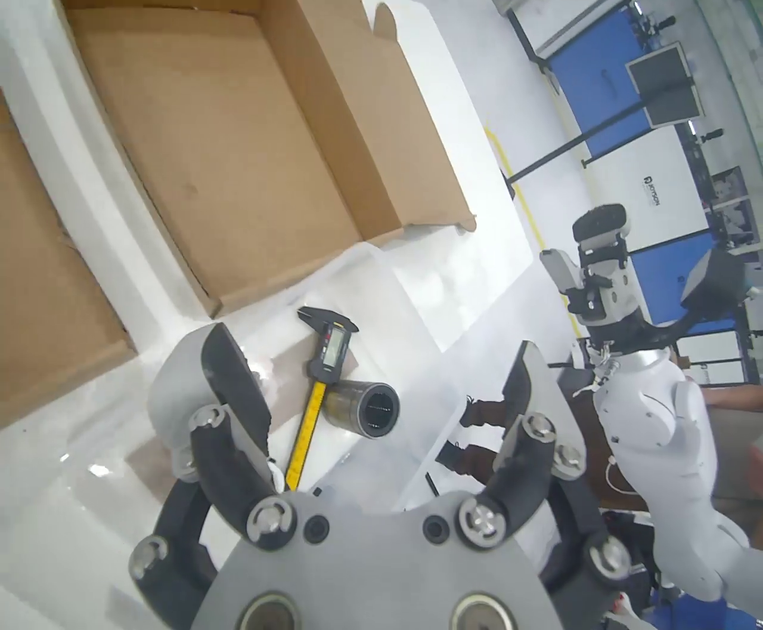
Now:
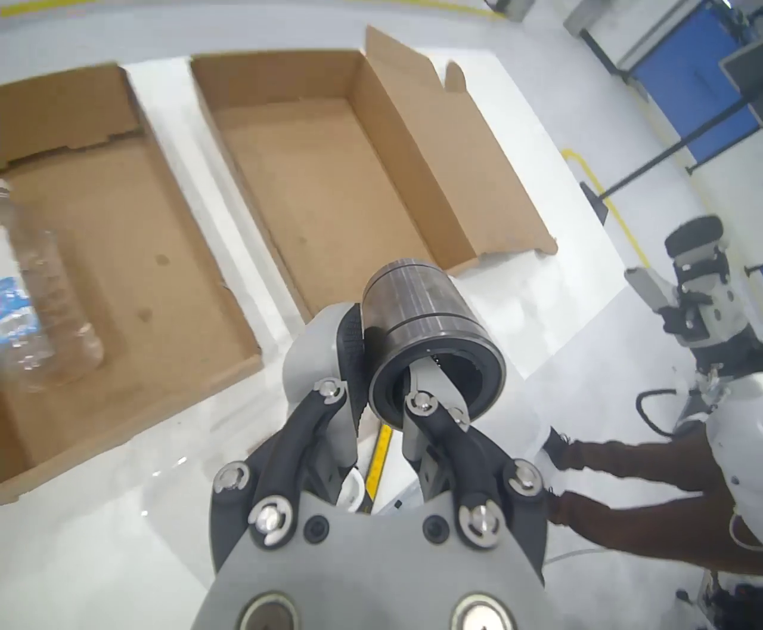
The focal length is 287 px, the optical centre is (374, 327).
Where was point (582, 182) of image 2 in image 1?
[498, 163]
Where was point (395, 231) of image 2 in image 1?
[313, 190]
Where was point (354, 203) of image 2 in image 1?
[263, 150]
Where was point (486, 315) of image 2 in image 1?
[408, 289]
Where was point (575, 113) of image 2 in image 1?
[495, 94]
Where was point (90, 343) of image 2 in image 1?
out of view
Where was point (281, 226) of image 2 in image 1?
[161, 168]
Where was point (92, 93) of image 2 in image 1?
out of view
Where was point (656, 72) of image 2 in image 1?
[570, 65]
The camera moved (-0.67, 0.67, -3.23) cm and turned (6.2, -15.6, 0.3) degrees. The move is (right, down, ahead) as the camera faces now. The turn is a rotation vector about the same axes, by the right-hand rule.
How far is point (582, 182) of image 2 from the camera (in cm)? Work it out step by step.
In image 1: (498, 163)
Lens distortion: too large to triangulate
Depth by eye ≈ 195.9 cm
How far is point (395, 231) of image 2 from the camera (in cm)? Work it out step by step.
In image 1: (313, 190)
Lens distortion: small
With the camera's turn undone = (313, 190) rotated by (-6.2, 15.6, -0.3) degrees = (392, 229)
Parallax in x = 392 − 395 = -3 px, too small to triangulate
Depth by eye ≈ 38.5 cm
